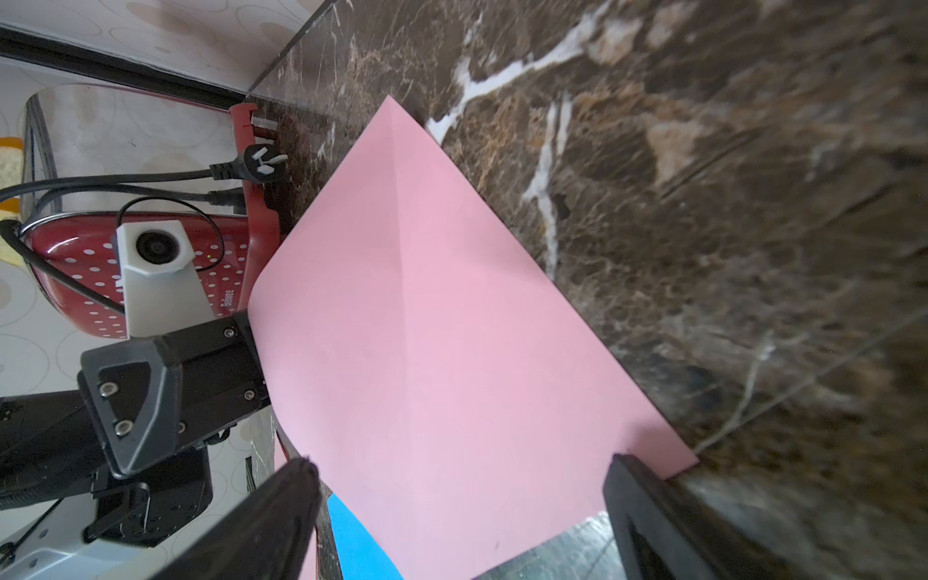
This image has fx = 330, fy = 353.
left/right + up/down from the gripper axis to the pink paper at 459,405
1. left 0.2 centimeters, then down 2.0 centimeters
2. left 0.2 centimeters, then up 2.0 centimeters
1
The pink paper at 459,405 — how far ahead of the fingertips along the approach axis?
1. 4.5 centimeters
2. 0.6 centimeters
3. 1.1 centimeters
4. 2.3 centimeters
1
